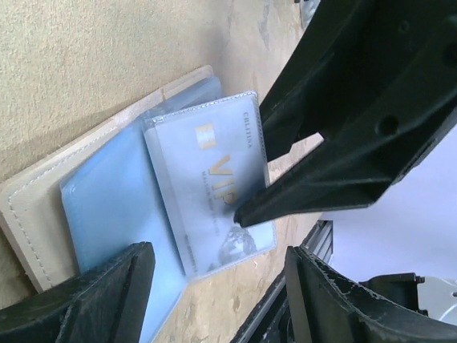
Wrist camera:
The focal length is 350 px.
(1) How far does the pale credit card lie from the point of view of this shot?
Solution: 157 mm.
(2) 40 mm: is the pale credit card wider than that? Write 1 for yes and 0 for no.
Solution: 1
